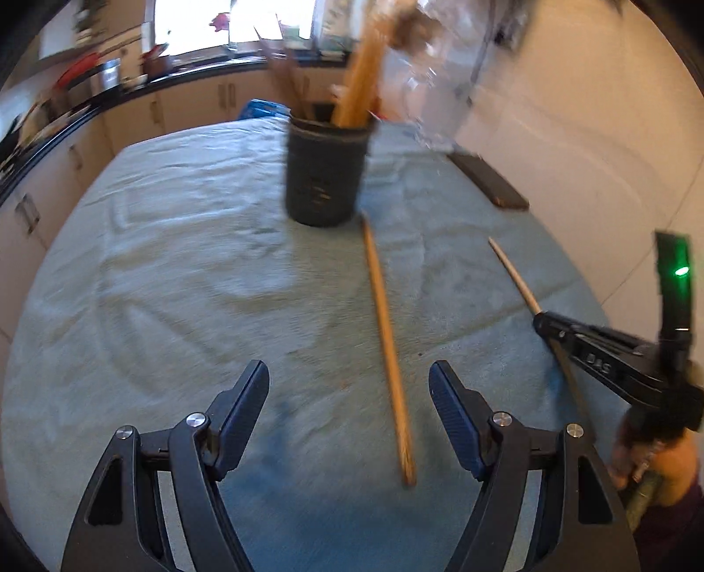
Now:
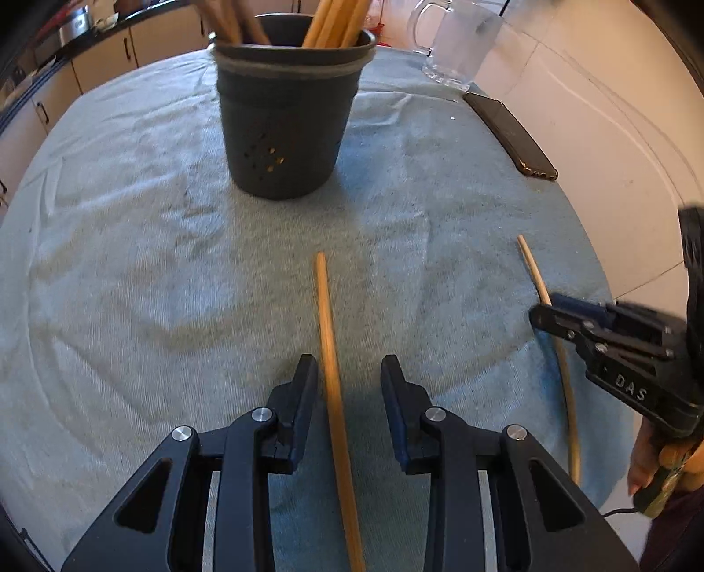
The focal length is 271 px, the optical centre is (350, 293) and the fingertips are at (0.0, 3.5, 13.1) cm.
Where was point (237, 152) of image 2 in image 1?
[297, 193]
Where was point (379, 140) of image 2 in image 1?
[384, 192]
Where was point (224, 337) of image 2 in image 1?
[288, 303]
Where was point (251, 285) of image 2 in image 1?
[306, 274]
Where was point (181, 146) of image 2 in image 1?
[242, 190]
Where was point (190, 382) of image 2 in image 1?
[260, 331]
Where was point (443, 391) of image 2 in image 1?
[447, 342]
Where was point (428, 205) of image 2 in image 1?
[423, 230]
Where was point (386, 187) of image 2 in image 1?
[393, 220]
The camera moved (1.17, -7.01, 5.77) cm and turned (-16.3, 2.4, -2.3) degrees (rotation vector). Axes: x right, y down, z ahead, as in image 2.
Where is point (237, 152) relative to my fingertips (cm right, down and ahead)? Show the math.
Same point in image 1: (297, 193)
Lens distortion: too large to triangulate
Depth ≈ 12.8 cm
Right of the camera ≈ -6.3 cm
Down from the camera ≈ -7.9 cm
From the fingertips = (right, down, depth) - fingertips = (-6.3, -7.9, 12.8) - (0.0, 3.5, 13.1) = (-6.3, -11.4, -0.3) cm
Is that point where the fingertips would close? no
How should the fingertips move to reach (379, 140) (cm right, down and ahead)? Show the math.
Same point in image 1: (384, 192)
Lens distortion: too large to triangulate
Depth ≈ 19.9 cm
Right of the camera ≈ 2.5 cm
Down from the camera ≈ -12.8 cm
From the fingertips = (right, down, depth) - fingertips = (2.5, -12.8, 19.9) - (0.0, 3.5, 13.1) = (2.5, -16.3, 6.8) cm
Is that point where the fingertips would close? no
